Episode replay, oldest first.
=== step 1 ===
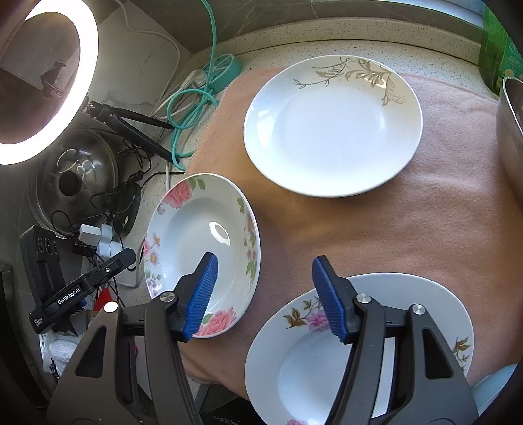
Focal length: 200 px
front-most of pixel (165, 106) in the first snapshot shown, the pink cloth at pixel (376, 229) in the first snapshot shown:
pink cloth at pixel (376, 229) in the first snapshot shown
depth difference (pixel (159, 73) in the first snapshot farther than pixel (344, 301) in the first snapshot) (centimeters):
29.4
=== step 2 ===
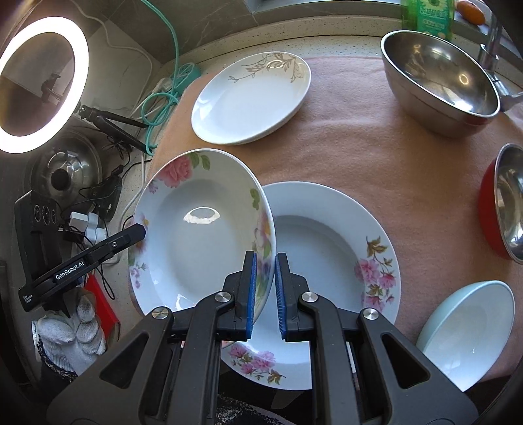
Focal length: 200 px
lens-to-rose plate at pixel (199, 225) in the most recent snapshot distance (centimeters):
18.6
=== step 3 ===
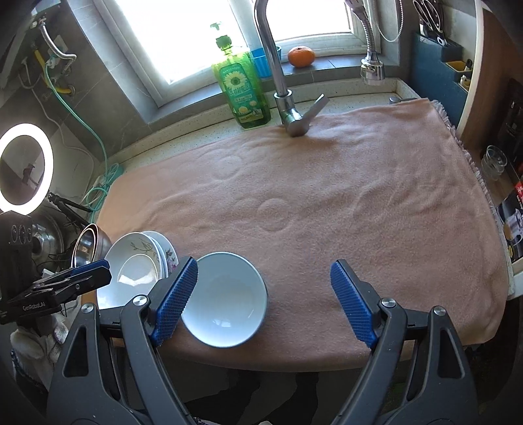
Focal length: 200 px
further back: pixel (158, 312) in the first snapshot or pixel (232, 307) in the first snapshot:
pixel (232, 307) in the first snapshot
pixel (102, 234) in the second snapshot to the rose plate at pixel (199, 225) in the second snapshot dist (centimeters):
43.0
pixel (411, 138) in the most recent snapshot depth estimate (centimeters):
28.3
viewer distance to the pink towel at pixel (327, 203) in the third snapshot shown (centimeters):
28.3
